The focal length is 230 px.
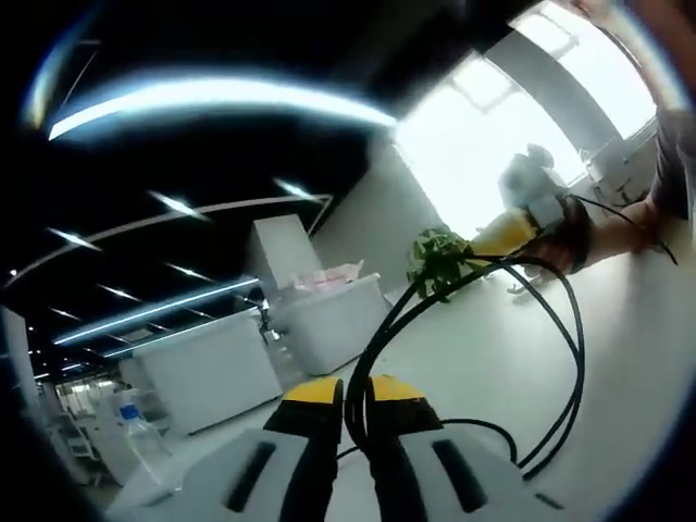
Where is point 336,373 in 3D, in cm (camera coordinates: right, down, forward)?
(-5.9, 32.3, 63.1)

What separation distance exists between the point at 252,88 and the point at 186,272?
3.403 metres

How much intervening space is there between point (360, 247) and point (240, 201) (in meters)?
1.909

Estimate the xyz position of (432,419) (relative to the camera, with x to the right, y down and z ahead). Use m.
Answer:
(0.027, 0.055, 0.065)

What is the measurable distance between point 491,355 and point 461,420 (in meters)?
0.134

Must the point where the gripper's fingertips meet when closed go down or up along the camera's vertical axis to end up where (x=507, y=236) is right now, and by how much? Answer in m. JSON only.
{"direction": "up", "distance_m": 0.070}

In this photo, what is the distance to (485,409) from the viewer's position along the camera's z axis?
164 mm

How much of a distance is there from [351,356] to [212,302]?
4.989m

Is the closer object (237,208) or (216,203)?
(216,203)

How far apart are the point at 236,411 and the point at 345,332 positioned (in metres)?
0.432

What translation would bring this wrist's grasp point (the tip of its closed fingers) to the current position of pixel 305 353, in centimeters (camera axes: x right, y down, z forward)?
(-16.2, 23.3, 56.1)

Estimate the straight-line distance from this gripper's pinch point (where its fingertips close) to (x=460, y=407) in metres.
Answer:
0.168

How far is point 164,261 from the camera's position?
2.784 m

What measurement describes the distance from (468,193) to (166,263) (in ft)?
14.728

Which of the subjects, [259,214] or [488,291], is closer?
[488,291]

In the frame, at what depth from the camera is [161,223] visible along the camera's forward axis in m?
2.189

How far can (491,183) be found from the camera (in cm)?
201.2

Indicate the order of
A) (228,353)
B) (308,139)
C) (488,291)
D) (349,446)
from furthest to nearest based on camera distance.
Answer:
(308,139) > (488,291) > (228,353) > (349,446)

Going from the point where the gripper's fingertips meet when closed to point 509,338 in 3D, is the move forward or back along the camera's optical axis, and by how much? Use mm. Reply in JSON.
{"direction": "forward", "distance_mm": 151}

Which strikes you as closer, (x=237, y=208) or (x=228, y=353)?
(x=228, y=353)

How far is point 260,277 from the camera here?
3212 millimetres

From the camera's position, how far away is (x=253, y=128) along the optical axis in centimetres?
189.5

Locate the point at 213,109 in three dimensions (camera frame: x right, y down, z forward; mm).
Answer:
(-1312, -1435, 1432)

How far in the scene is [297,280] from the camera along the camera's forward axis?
2.358 ft

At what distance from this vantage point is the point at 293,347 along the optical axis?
0.713m

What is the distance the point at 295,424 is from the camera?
62mm

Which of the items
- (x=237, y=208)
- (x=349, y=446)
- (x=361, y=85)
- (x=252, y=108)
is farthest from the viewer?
(x=237, y=208)
